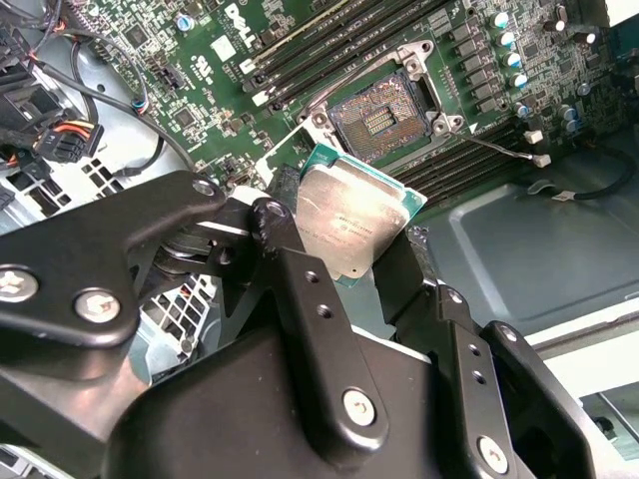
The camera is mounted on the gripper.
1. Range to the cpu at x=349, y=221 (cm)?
14.5cm
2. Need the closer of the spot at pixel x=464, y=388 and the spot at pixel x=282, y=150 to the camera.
The spot at pixel x=464, y=388
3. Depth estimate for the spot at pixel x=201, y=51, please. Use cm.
26.3cm
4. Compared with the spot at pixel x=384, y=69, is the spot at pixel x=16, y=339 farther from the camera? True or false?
False
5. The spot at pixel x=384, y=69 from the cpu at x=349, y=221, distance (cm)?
16.1cm
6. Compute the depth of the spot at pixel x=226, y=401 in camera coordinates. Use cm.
6.1cm
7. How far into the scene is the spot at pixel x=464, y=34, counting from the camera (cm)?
24.9cm
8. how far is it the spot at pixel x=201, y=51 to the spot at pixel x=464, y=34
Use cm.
17.3cm
